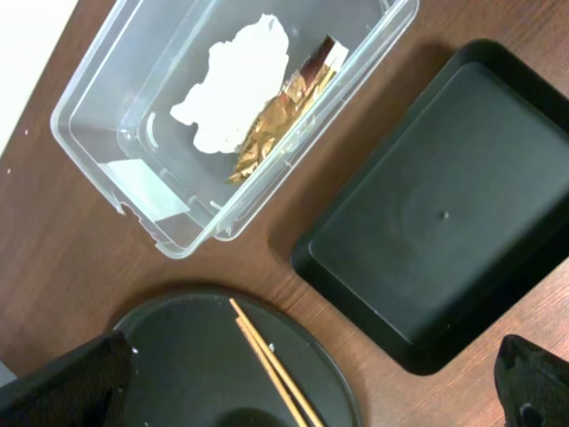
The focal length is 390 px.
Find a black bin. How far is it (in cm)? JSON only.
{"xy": [470, 225], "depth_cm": 38.0}
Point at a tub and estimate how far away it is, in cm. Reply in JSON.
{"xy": [125, 131], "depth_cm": 43.7}
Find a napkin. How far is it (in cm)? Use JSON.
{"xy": [231, 77], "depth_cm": 35.9}
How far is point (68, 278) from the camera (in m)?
0.514
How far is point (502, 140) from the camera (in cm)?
36.1
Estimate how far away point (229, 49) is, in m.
0.349
